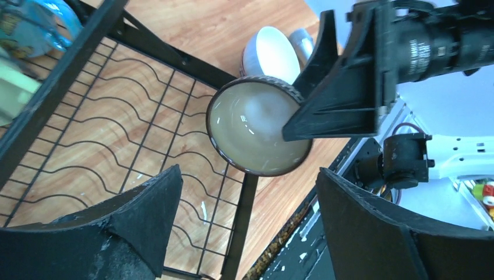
The bowl located at (254, 104) lies ahead of the gripper tips, along the gripper axis, by 4.2 inches.
Relative to the camera, the dish rack located at (108, 125) sits at a depth of 13.7 inches.
To reach the dish rack located at (108, 125), the hand has to go left.
